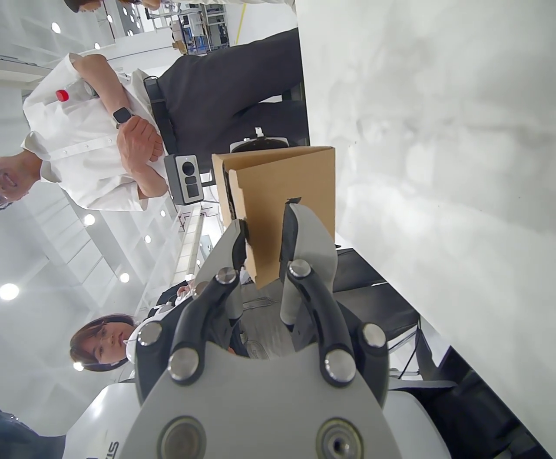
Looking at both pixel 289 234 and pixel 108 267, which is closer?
pixel 289 234

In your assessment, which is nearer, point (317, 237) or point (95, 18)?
point (317, 237)

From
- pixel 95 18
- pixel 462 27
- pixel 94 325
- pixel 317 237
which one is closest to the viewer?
pixel 317 237

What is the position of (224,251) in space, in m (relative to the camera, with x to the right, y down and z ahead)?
(-0.023, 0.015, 0.101)

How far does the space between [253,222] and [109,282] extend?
546.2cm

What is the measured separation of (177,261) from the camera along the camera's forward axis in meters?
5.545

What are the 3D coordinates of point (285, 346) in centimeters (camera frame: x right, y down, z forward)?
(4.6, 40.4, 64.9)

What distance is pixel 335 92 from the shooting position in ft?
1.319

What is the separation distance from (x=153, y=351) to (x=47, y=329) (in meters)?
5.002

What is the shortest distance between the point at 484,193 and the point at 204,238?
6.029 m

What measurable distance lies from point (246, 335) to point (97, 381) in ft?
14.881

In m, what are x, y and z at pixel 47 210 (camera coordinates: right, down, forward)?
(-3.853, -0.168, 3.325)

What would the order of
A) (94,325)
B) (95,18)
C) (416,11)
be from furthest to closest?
(95,18) > (94,325) > (416,11)

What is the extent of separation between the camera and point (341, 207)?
0.523 meters

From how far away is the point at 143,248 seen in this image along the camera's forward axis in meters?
4.934

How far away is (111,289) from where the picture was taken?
420.9cm

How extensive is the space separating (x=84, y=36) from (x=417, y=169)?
21.374 ft

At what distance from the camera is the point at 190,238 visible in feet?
18.770

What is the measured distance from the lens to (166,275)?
522.7 centimetres

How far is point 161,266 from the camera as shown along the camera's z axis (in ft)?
17.081

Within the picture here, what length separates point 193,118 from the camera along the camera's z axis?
58.3 centimetres

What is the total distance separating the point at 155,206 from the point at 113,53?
11.060 feet
